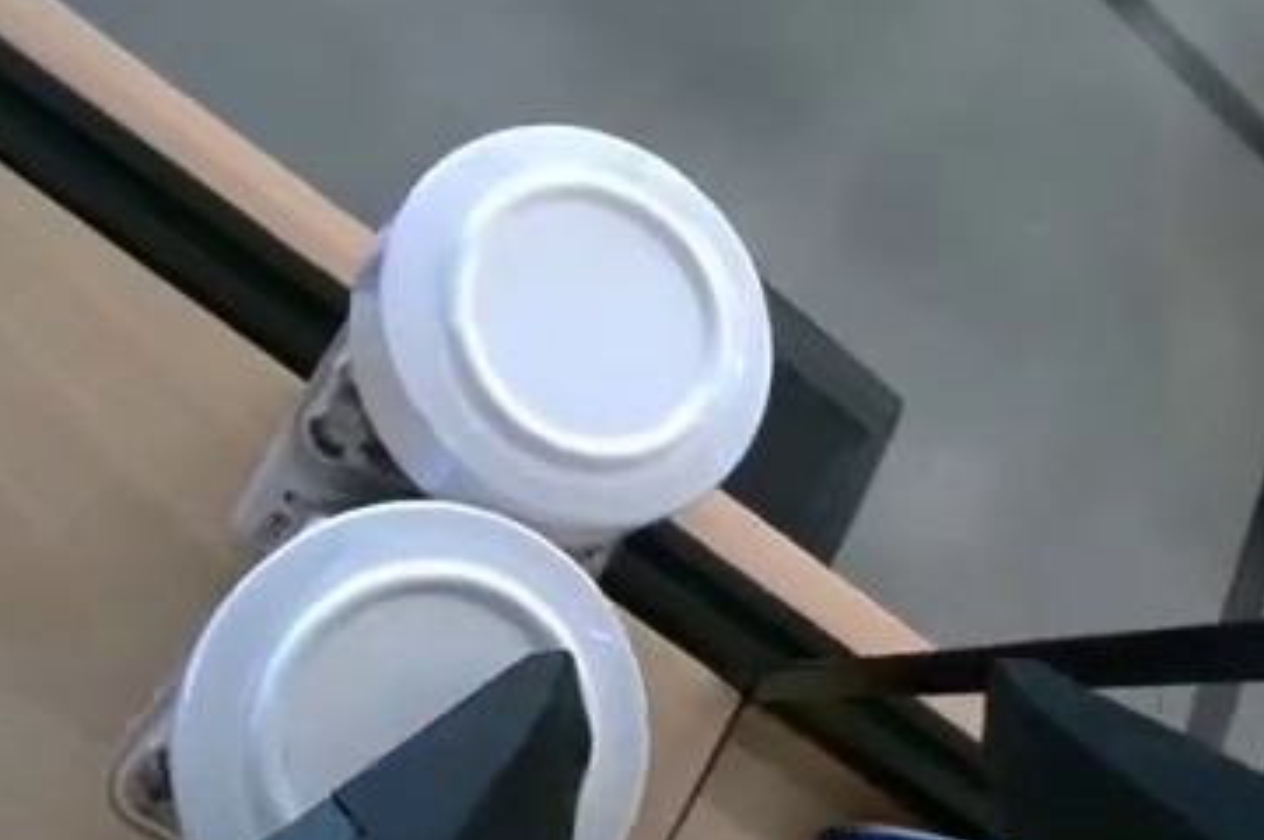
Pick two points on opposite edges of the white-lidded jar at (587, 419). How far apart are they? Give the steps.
Real size ≈ 4.2 cm
Endpoints: (356, 297), (715, 487)
Size in the image = √((715 - 356)² + (487 - 297)²) = 406 px
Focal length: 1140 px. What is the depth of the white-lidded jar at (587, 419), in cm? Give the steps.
Distance from the camera = focal length · real size / size in the image = 1140 · 4.2 / 406 = 11.8 cm
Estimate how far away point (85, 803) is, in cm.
18.2
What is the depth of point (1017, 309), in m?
1.467
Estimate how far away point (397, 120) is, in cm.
114.5
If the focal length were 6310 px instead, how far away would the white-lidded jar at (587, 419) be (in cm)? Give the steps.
Distance from the camera = focal length · real size / size in the image = 6310 · 4.2 / 406 = 65.3 cm
